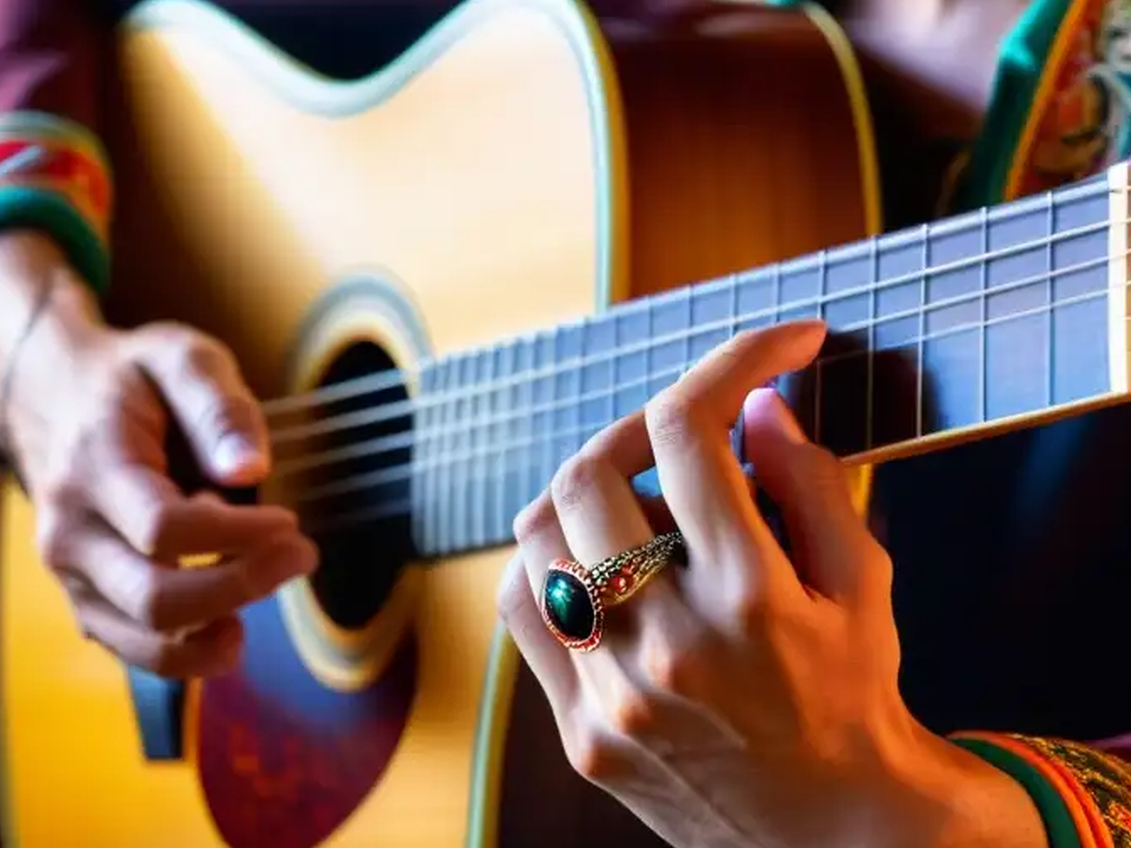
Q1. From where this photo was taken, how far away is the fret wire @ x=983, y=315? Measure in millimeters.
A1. 700 mm

